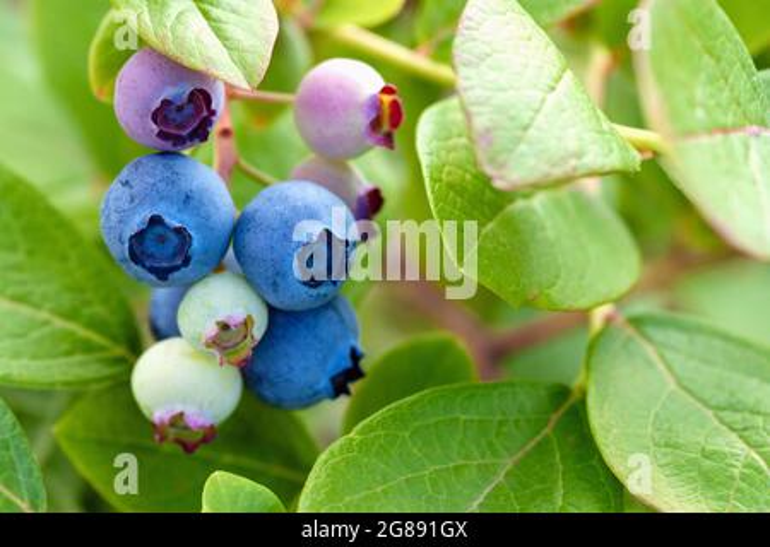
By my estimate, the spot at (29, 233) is 22.7 cm from the camera.
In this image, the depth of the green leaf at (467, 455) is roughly 20.8 cm.
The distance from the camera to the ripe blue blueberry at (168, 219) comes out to 19.4 cm.
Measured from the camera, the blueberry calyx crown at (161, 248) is 19.5 cm away.
